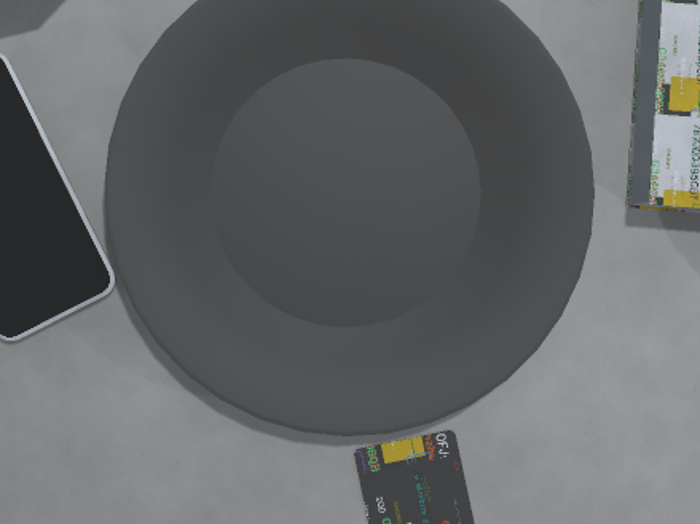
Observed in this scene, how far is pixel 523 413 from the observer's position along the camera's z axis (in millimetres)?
464

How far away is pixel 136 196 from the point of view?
1.398 feet

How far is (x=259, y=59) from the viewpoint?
0.441 m

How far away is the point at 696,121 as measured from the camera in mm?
442

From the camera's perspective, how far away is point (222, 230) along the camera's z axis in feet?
1.457

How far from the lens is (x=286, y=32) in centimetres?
44.0

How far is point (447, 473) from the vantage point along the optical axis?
1.507 feet

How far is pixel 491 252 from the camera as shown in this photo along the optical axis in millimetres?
454
